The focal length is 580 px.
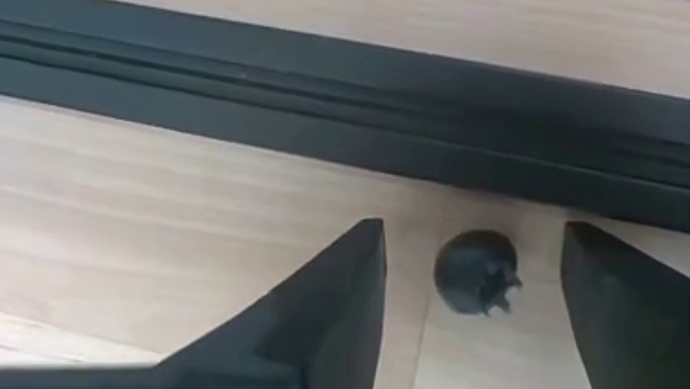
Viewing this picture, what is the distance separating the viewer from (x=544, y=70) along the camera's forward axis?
8.7 centimetres

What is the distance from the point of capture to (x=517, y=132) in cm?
8.7

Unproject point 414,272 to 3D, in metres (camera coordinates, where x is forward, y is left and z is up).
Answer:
(0.097, -0.012, -0.013)

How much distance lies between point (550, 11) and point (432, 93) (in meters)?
0.023

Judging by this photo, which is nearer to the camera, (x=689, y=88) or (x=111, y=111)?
(x=689, y=88)

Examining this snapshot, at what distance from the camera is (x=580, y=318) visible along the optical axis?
0.096 metres

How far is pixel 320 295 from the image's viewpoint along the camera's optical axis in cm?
7.4

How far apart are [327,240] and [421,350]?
2.6 centimetres

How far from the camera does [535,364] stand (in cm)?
9.8

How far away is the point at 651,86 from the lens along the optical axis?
83 millimetres

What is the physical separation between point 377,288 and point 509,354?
29mm

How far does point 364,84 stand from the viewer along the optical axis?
0.092 meters

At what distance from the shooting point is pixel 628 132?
8.2 centimetres

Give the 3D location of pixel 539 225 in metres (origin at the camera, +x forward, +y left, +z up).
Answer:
(0.089, -0.031, -0.005)

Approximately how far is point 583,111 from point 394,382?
0.058 m

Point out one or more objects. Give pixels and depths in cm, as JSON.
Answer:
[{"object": "dark berry", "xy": [478, 272], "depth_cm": 8.9}]

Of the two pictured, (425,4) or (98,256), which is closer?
(425,4)

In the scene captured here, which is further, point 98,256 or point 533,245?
point 98,256
